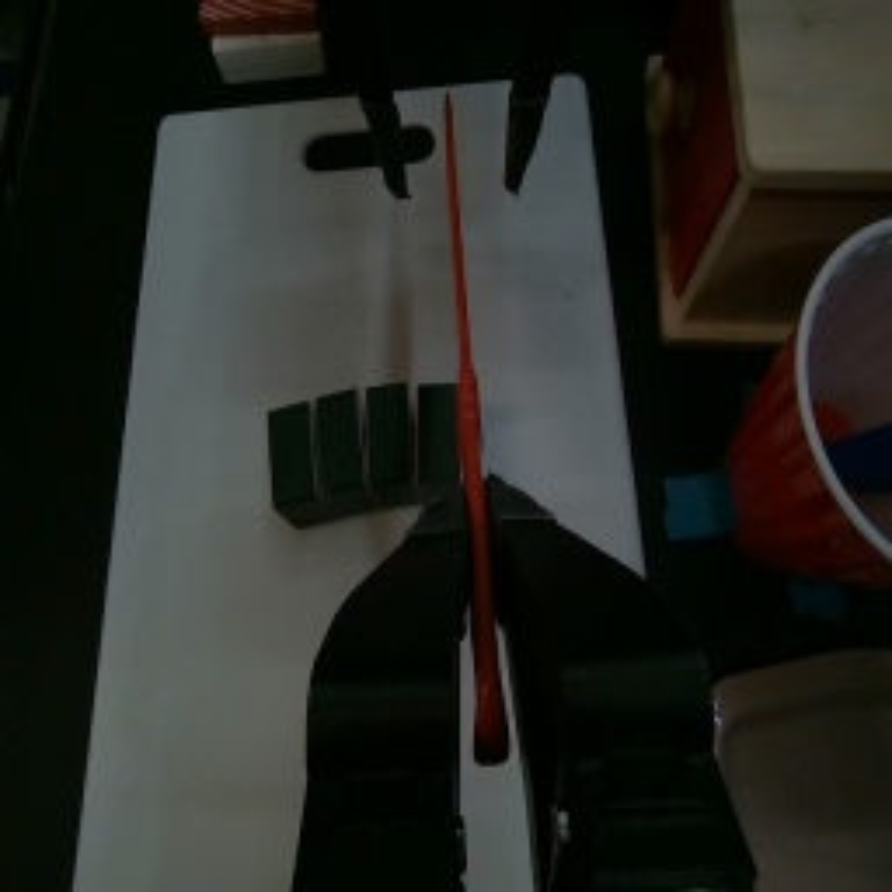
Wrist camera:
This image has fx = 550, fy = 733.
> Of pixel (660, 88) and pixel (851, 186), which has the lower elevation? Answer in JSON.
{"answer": "pixel (660, 88)"}
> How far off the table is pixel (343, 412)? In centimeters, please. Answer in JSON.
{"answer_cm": 4.0}
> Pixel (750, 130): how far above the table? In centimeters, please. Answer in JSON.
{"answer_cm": 10.6}
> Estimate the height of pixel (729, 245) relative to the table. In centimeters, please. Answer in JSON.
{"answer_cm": 6.2}
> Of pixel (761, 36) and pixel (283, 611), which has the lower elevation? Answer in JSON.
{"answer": "pixel (283, 611)"}
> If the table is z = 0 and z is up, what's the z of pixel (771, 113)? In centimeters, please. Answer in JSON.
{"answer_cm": 10.7}
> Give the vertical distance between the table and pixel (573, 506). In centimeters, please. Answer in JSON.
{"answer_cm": 0.0}
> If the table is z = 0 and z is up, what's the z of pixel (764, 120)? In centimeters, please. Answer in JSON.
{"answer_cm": 10.6}
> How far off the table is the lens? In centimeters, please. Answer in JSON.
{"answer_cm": 27.3}
